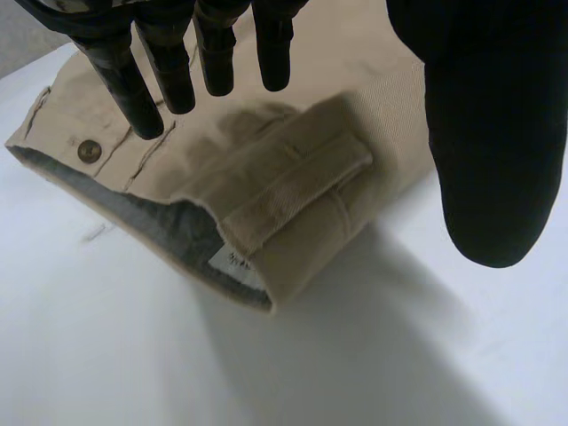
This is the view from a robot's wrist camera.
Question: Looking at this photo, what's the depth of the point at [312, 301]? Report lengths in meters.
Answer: About 0.163 m from the camera.

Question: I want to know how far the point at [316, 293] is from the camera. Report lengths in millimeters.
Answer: Depth: 165 mm.

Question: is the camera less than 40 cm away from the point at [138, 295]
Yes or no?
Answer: yes

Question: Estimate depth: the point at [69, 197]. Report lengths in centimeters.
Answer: 26.6 cm, roughly.

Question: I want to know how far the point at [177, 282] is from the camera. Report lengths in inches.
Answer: Somewhere near 7.4 in.

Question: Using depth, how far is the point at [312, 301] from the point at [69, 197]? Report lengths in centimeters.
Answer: My estimate is 21.4 cm.

